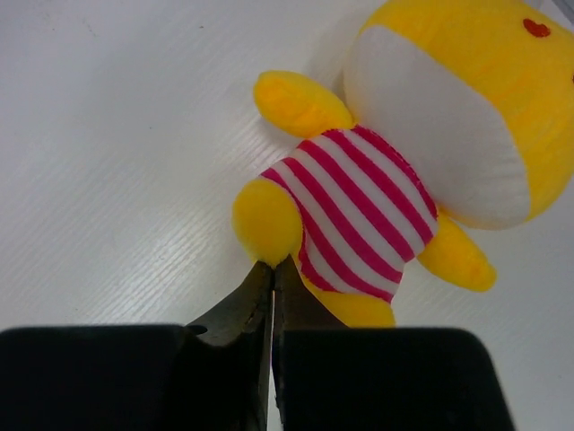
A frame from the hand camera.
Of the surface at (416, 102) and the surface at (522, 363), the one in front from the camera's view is the surface at (416, 102).
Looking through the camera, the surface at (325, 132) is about 17.3 centimetres away.
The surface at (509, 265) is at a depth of 22.6 centimetres.
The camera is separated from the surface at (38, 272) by 20.9 centimetres.
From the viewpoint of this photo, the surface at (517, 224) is 15.5 centimetres away.
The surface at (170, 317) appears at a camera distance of 21.7 centimetres.
